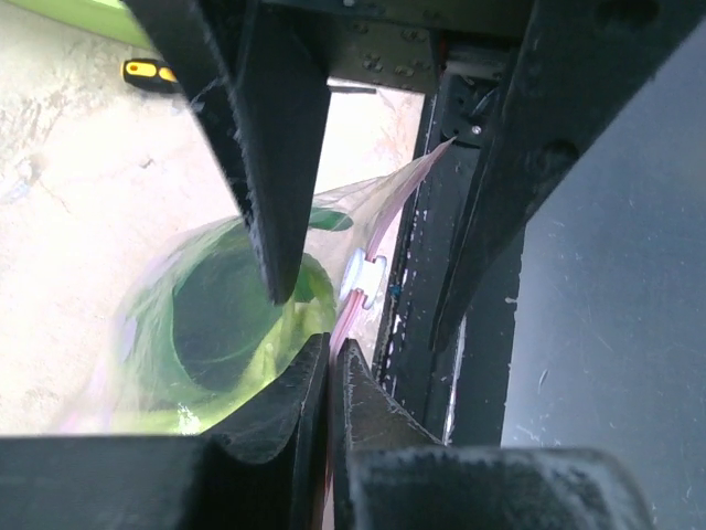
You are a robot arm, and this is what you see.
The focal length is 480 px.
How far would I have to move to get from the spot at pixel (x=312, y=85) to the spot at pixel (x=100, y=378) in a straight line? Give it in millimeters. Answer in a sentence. The distance separating the spot at pixel (x=312, y=85) and the spot at pixel (x=100, y=378) is roughly 355 mm.
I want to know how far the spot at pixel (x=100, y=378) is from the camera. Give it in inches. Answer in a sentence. The spot at pixel (x=100, y=378) sits 16 in from the camera.
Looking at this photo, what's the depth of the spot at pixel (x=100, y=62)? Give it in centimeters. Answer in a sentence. Seen from the camera, the spot at pixel (x=100, y=62) lies at a depth of 50 cm.
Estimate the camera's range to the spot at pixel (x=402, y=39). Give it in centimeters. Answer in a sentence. Measured from the camera, the spot at pixel (x=402, y=39) is 12 cm away.
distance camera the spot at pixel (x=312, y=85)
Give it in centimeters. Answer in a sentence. The spot at pixel (x=312, y=85) is at a depth of 14 cm.
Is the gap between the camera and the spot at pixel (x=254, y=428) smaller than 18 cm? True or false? true
